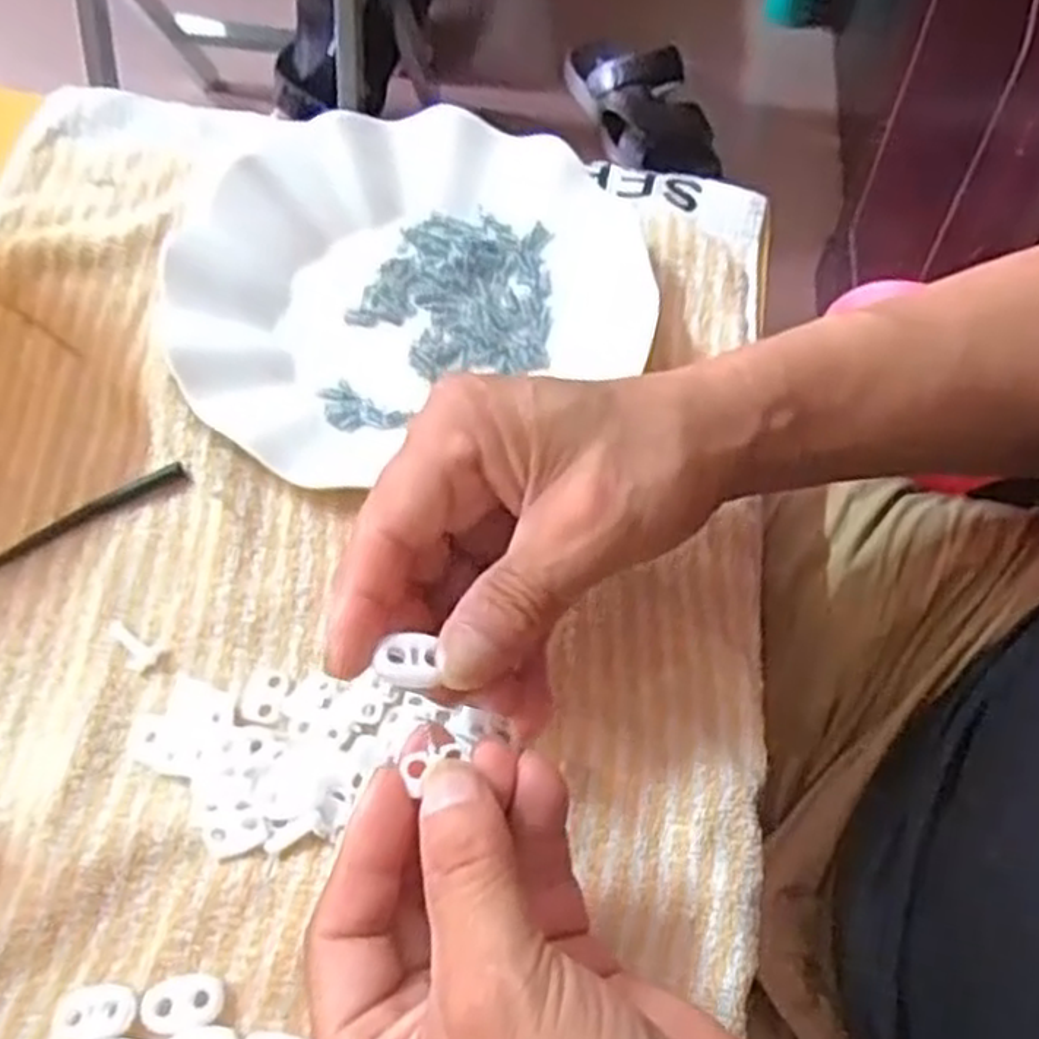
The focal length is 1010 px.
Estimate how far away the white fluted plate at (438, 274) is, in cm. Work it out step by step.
Endpoints: (156, 299), (660, 299)
Real span: about 19.7 cm
Apparent span = 660 - 156 = 504 px
Depth = focal length * real span / apparent span = 1010 * 19.7 / 504 = 39.5 cm
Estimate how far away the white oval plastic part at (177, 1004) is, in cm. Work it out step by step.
Endpoints: (139, 1015), (226, 990)
Real span: about 2.6 cm
Apparent span = sqrt((226 - 139)^2 + (1015 - 990)^2) = 91 px
Depth = focal length * real span / apparent span = 1010 * 2.6 / 91 = 28.9 cm
